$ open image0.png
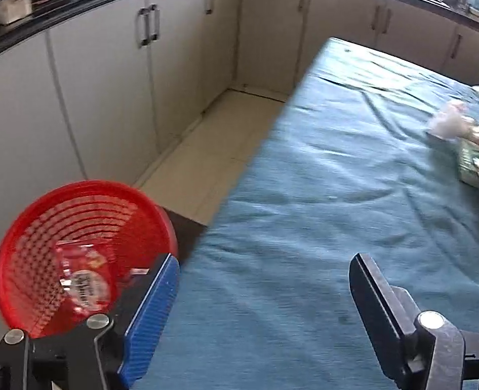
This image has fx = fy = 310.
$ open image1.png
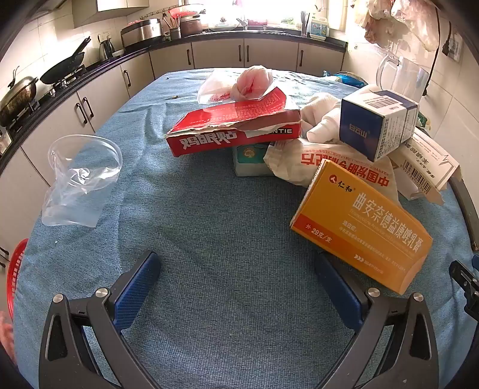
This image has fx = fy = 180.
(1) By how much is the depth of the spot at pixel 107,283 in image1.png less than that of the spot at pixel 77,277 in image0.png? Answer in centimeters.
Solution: 24.5
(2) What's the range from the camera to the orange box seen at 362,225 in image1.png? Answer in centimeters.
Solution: 8.8
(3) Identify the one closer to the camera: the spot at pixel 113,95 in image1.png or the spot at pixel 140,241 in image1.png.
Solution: spot at pixel 140,241 in image1.png
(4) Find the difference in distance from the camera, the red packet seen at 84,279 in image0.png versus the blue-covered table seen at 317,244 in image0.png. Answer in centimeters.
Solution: 11.5
